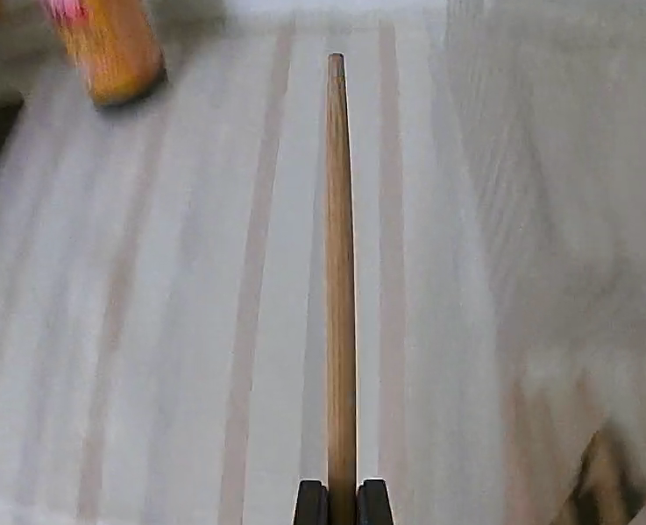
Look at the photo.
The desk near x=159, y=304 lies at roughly 30.7 cm from the camera.
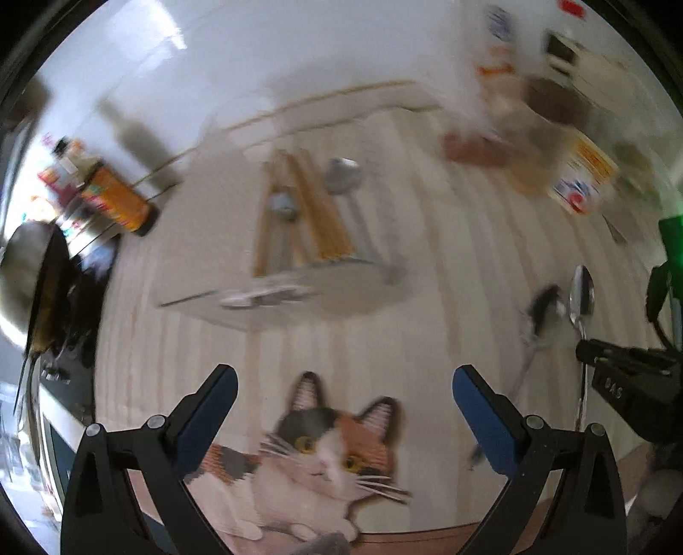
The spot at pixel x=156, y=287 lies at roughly 30.5 cm from the camera.
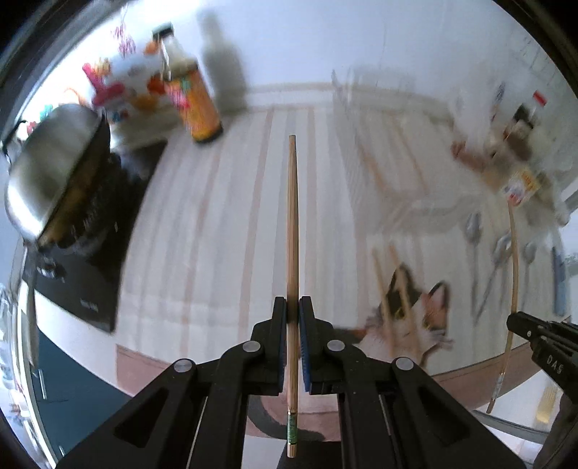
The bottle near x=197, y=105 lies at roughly 27.9 cm from the camera.
